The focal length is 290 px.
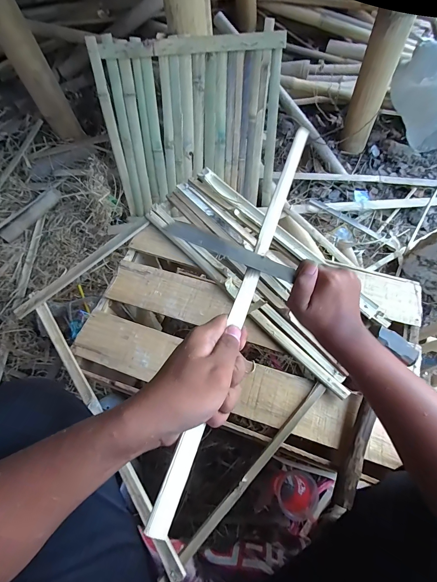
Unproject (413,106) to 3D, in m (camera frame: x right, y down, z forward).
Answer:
(0.694, -0.656, 1.044)

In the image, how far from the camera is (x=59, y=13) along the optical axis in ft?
3.96

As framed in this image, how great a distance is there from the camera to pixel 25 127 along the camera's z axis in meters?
1.07

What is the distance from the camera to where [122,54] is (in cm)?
76.0

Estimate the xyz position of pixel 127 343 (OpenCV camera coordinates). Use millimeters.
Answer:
(-165, 96, 535)

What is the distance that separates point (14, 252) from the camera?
3.179 ft

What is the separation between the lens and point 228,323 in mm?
300

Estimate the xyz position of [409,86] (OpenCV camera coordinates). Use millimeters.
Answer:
(677, -723, 1038)

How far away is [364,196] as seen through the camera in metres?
1.02

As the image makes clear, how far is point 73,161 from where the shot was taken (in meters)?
1.09

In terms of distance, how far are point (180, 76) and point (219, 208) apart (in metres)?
0.42

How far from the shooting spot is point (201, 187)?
687 mm

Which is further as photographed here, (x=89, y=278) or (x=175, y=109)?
(x=89, y=278)

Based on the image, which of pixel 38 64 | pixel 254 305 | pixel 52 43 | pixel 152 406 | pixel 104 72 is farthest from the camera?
pixel 52 43

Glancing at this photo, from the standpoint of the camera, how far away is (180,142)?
2.868 ft

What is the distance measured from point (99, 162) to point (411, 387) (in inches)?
40.46

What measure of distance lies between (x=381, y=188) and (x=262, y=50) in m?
0.61

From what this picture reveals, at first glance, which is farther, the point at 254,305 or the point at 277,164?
the point at 277,164

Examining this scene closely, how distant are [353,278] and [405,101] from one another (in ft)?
3.61

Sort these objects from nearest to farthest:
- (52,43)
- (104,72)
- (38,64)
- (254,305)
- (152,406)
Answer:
(152,406), (254,305), (104,72), (38,64), (52,43)

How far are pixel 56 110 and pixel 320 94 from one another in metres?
0.94

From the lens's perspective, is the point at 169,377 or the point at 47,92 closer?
the point at 169,377

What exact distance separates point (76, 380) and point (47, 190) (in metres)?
0.84
